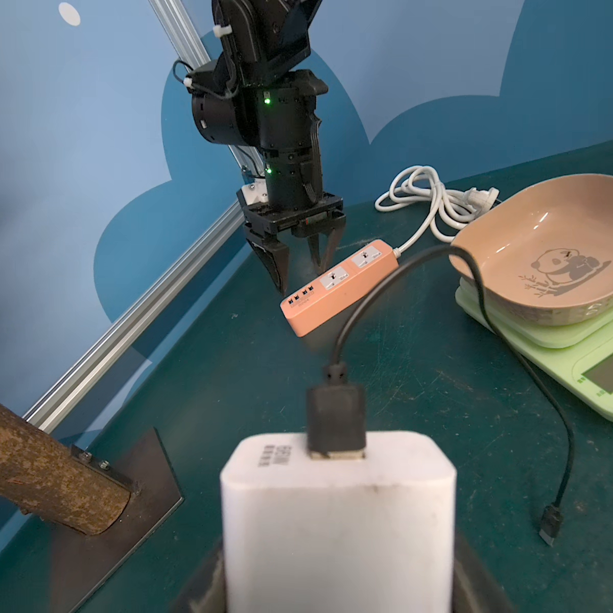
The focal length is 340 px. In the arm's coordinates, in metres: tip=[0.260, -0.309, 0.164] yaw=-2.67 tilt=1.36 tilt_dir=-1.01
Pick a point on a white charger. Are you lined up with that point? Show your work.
White charger: at (339, 526)
Spot straight below the gripper: (337, 527)
Error right in the picture ≈ 0.015 m
Error up in the picture ≈ -0.013 m
Picture right, in the arm's axes = (cos(yaw), sin(yaw)) = (cos(-2.67), sin(-2.67)) = (-0.891, -0.454)
Picture up, in the arm's axes = (-sin(yaw), cos(yaw)) = (0.454, -0.891)
Move = error right * picture right + error up * picture up = 0.015 * (-0.891, -0.454) + (-0.013) * (0.454, -0.891) = (-0.019, 0.005) m
Goal = tip + move = (0.260, -0.309) + (-0.019, 0.005) = (0.241, -0.304) m
Distance to move = sqrt((-0.019)^2 + 0.005^2) = 0.01965 m
Lined up (within 0.02 m)? 0.01965 < 0.02, so yes
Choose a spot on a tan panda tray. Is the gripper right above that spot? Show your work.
Tan panda tray: at (580, 250)
Spot straight below the gripper: (337, 527)
Error right in the picture ≈ 0.171 m
Error up in the picture ≈ 0.216 m
Picture right, in the arm's axes = (cos(yaw), sin(yaw)) = (cos(-2.67), sin(-2.67)) = (-0.891, -0.454)
Picture up, in the arm's axes = (-sin(yaw), cos(yaw)) = (0.454, -0.891)
Move = error right * picture right + error up * picture up = 0.171 * (-0.891, -0.454) + 0.216 * (0.454, -0.891) = (-0.054, -0.270) m
Goal = tip + move = (0.260, -0.309) + (-0.054, -0.270) = (0.206, -0.579) m
Distance to move = sqrt((-0.054)^2 + (-0.270)^2) = 0.275 m
Lined up (within 0.02 m)? 0.275 >= 0.02, so no
